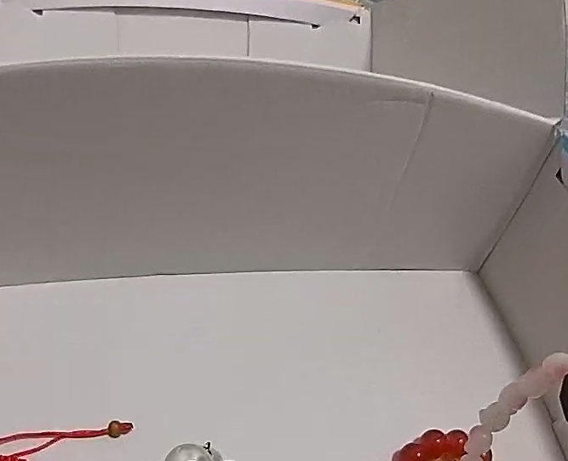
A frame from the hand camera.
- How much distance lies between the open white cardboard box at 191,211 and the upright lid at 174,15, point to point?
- 23.8 centimetres
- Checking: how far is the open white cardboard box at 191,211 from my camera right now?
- 24.3 centimetres
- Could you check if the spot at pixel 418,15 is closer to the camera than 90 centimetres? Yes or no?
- yes
